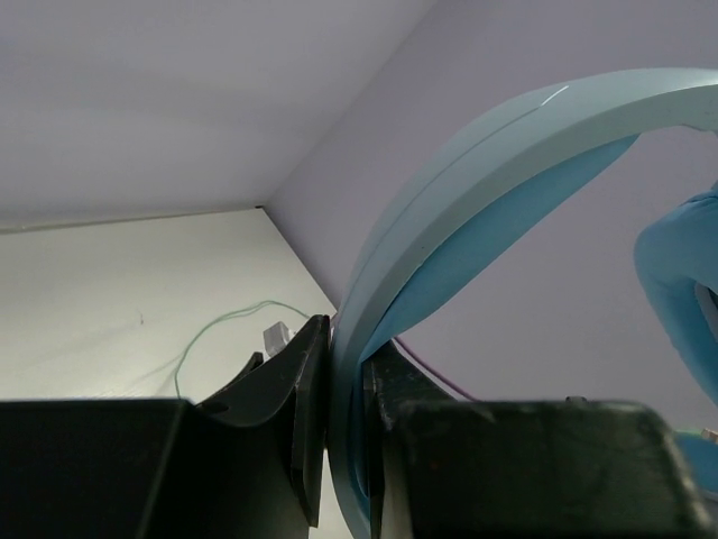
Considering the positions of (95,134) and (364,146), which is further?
(364,146)

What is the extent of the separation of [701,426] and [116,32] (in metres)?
1.028

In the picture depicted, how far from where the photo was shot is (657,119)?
87 mm

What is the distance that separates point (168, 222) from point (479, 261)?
85.2cm

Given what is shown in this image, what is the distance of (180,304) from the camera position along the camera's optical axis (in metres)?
0.753

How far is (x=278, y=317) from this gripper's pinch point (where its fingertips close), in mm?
775

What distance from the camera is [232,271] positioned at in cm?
89.2

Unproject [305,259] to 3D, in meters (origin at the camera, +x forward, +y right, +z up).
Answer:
(1.083, -0.139, 0.039)

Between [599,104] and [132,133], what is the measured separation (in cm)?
68.2

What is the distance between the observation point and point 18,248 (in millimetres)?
619

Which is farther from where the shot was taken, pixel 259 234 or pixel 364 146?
pixel 259 234

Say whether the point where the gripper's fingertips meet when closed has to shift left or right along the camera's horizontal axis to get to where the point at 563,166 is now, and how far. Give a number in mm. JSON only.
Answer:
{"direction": "right", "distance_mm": 53}

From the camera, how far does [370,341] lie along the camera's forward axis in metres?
0.107

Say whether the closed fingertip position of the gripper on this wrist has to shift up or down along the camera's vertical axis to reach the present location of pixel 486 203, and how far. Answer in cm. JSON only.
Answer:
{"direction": "up", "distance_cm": 3.2}

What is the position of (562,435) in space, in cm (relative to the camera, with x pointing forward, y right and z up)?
(3.2, 1.5, -1.2)

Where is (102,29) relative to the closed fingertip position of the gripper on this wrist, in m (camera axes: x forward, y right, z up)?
(0.326, -0.278, 0.285)

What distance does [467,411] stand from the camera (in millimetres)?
34

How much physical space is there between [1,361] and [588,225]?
0.882m

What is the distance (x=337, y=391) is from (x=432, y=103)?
855 mm

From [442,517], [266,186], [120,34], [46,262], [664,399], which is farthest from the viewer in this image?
[266,186]

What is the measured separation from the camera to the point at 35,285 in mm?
604

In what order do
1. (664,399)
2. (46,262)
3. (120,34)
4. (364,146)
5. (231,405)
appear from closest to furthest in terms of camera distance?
(231,405) → (120,34) → (46,262) → (664,399) → (364,146)

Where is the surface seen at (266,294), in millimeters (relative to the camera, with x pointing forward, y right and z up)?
(918, -200, -40)

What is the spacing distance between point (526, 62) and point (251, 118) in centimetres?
50.0

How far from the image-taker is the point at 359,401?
11.2 cm

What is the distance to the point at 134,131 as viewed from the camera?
628 mm

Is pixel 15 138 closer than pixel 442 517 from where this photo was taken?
No
